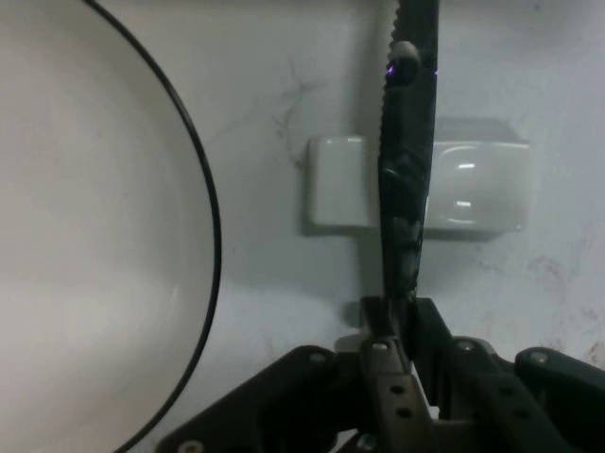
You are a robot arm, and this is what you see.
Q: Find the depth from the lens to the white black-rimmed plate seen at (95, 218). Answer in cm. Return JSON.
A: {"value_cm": 20.9}
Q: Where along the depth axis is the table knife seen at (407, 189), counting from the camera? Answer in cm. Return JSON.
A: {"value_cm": 16.9}
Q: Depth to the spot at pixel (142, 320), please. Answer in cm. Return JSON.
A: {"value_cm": 21.4}
